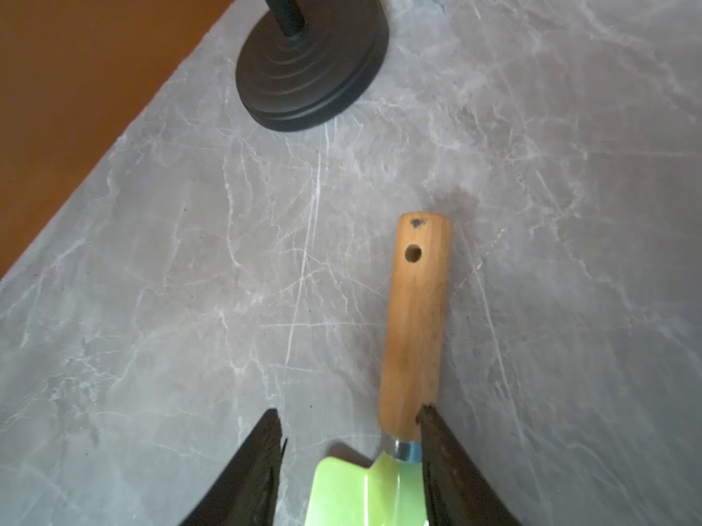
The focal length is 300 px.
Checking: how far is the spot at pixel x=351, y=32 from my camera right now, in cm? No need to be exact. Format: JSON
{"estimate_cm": 18}
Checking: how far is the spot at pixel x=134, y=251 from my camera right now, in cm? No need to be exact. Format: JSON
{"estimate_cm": 22}
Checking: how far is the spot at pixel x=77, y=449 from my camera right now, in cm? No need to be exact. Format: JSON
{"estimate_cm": 19}
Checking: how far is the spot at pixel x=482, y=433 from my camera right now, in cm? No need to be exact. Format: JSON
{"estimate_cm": 12}
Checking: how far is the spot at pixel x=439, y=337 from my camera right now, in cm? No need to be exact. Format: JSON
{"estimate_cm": 11}
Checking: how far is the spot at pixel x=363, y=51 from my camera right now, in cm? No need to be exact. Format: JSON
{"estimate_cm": 18}
